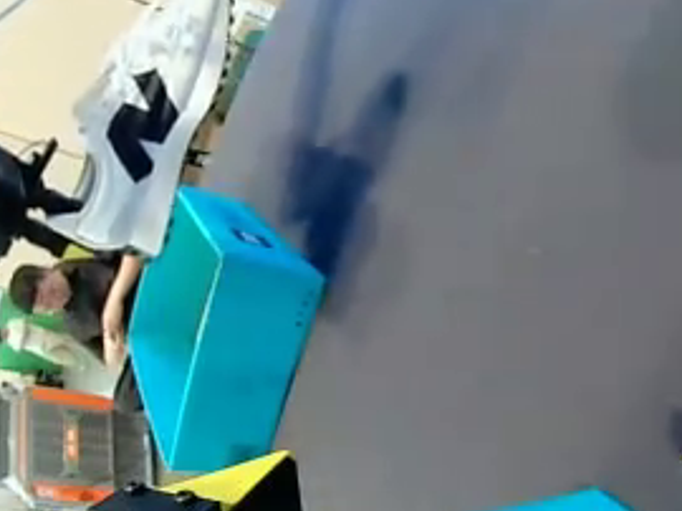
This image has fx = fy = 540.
> The spot at pixel (544, 94) is how far from the camera in centimetres? Number only.
44
> Give me the range from the camera to the spot at pixel (673, 34). (in centimetres) Number only.
34
> How far back from the lens is the spot at pixel (347, 241) in centimetres? Number only.
64
> distance from the spot at pixel (544, 94) to the spot at pixel (372, 104) in centimetres? Number only.
28
> Using depth, how far is the spot at pixel (162, 416) from the spot at pixel (112, 330) in centimetres? Number only.
144
> Which of the spot at pixel (112, 330) and the spot at pixel (162, 416) is at the front, depth-wise?
spot at pixel (162, 416)
> Is the spot at pixel (372, 104) further back in the scene than the spot at pixel (658, 97)? Yes or no?
Yes.
